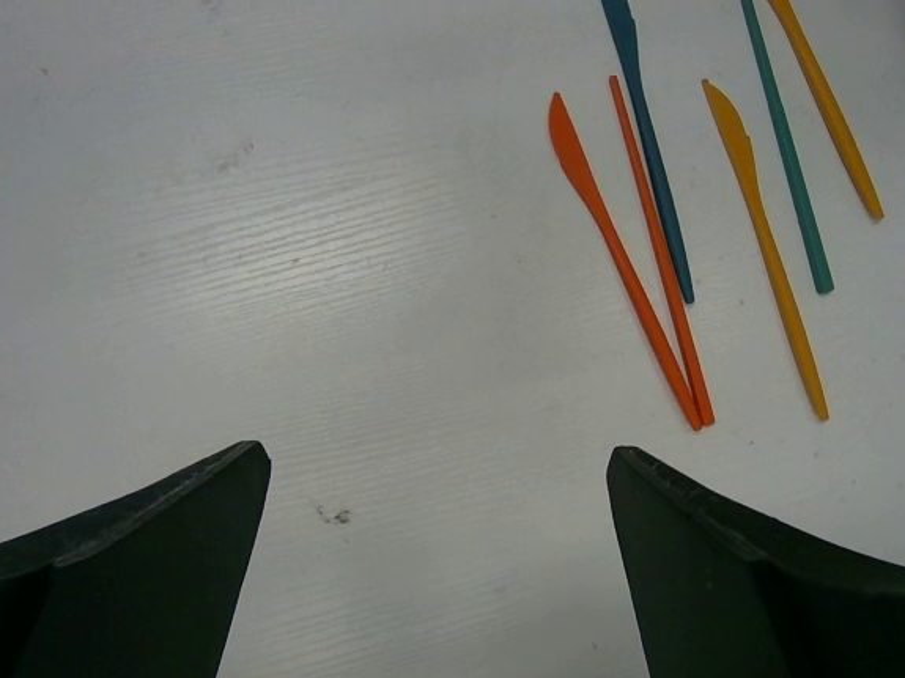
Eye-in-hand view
**Where's the orange stick at pixel (565, 140) relative to the claw, left or right?**
right

**How far sideways must you move the gripper to be aligned with the yellow-orange knife at pixel (726, 117)?**
14.4 cm right

**Figure out the distance from the fingertips to the teal stick at pixel (800, 195).**
about 27.3 cm

**Robot self-check: advance 10 cm in gripper direction; still short of the yellow-orange knife at pixel (726, 117)? (yes/no)**
yes

**Please estimate how far the orange stick at pixel (565, 140) lies ahead of the gripper tips along its pointing axis.**
about 21.5 cm

